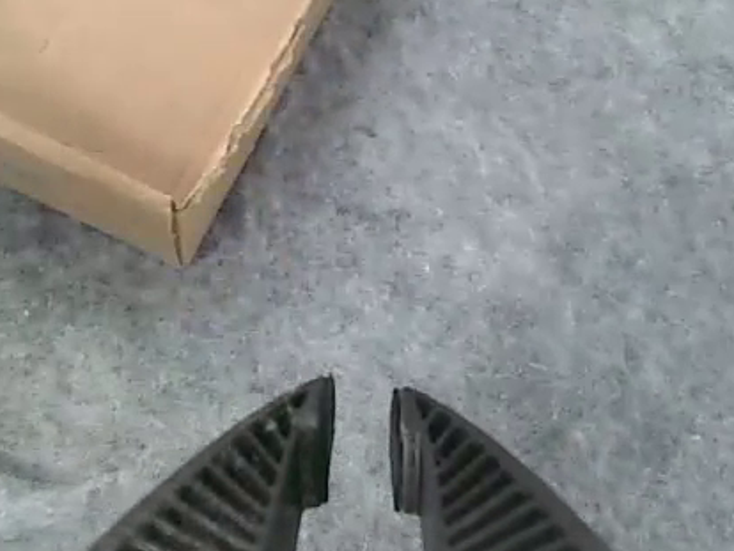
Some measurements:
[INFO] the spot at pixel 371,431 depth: 23.4cm
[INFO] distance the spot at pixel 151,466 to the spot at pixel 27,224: 7.6cm
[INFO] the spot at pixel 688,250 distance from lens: 26.2cm
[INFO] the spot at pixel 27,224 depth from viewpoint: 23.0cm
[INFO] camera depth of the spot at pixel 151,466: 22.0cm
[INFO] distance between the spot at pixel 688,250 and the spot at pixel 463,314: 8.2cm
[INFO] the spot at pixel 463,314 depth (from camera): 24.6cm
